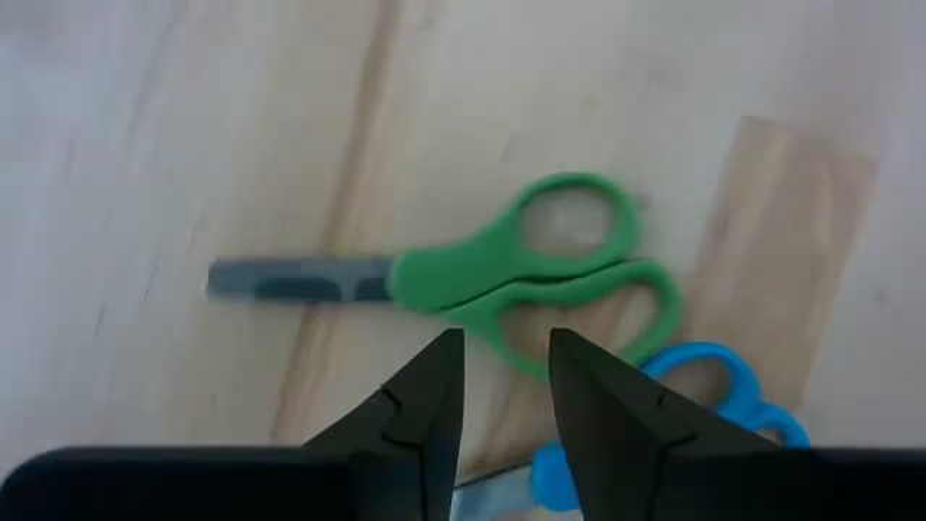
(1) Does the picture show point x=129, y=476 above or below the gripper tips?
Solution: In the picture, point x=129, y=476 is below the gripper tips.
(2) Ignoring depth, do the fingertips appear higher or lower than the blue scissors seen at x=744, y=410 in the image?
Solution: In the image, the fingertips appear higher than the blue scissors seen at x=744, y=410.
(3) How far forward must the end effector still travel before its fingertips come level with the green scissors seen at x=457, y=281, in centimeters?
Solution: 1.9 centimeters more.
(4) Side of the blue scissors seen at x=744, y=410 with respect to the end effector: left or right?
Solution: I'd say right.
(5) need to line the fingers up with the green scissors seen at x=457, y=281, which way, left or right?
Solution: Easy: left.
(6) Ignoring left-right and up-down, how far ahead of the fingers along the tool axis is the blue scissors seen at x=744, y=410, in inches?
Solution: 0.5 inches in the pointing direction.
